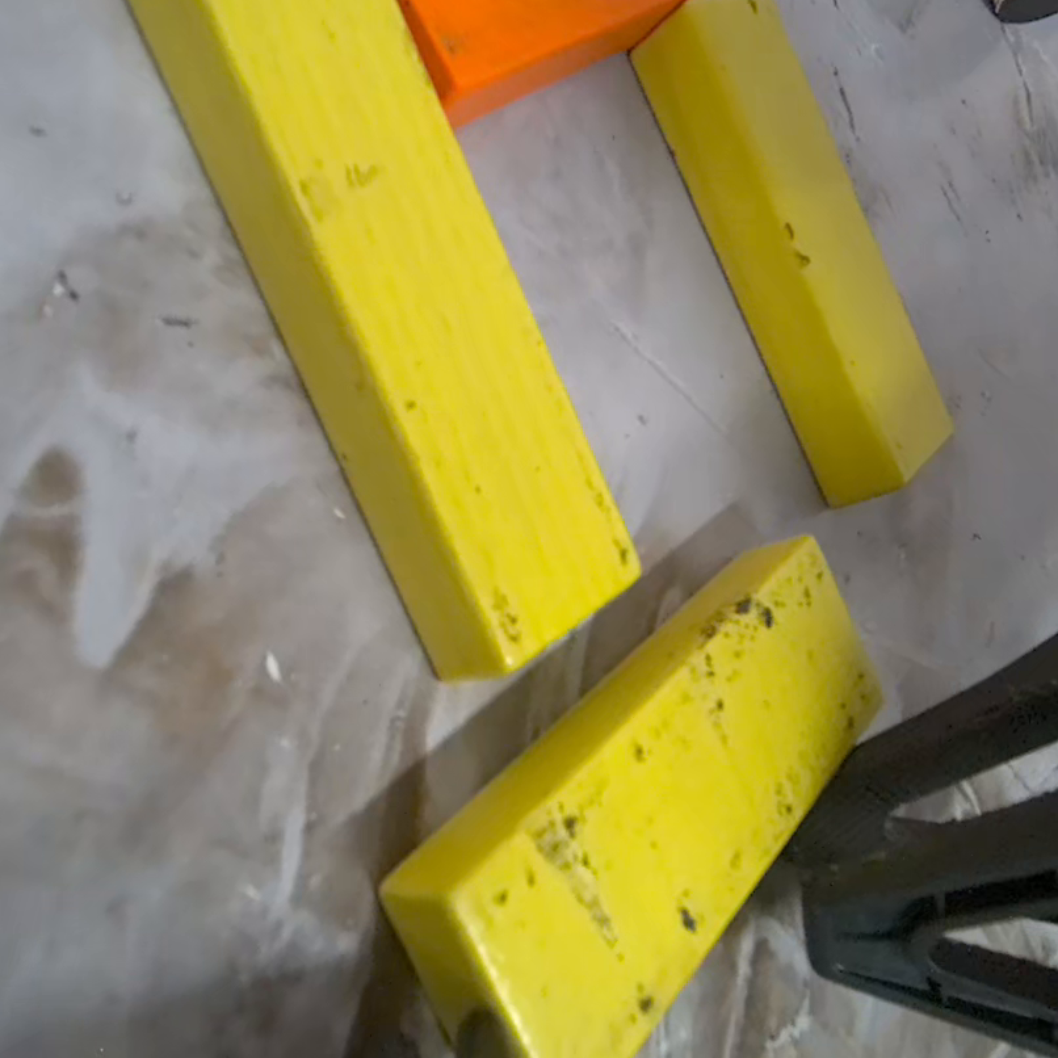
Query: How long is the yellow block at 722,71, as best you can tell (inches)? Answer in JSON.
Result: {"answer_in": 3.4}
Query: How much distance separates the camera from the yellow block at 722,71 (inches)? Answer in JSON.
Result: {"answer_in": 6.0}
